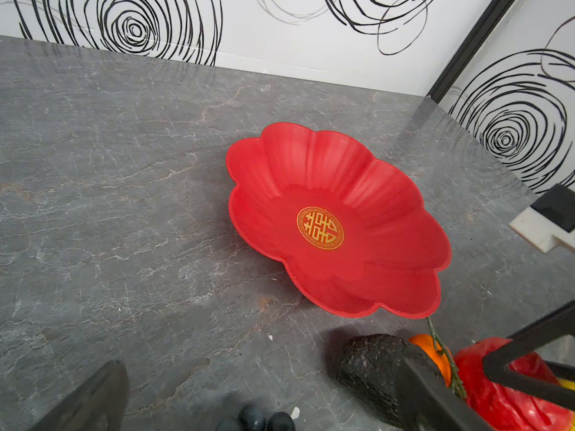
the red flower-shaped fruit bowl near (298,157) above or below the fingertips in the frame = above
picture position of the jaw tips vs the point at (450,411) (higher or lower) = higher
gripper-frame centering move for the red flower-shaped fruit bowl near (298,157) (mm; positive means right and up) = [53, -32]
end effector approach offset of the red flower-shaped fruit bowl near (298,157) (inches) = 12.3
